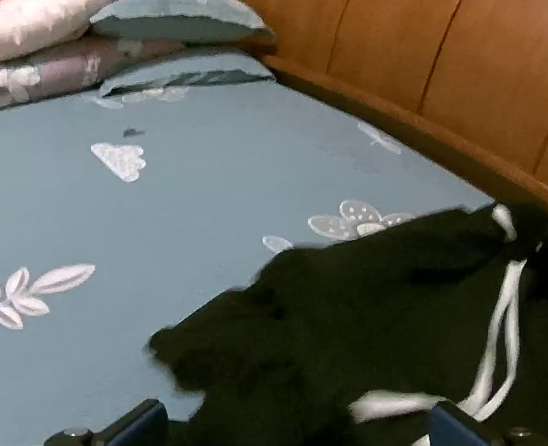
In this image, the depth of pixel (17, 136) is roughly 678 mm.
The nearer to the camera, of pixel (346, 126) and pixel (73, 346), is pixel (73, 346).
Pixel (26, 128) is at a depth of 713 mm.
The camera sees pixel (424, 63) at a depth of 832 mm.
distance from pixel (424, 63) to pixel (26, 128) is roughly 755 mm
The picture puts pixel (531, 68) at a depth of 672 mm.
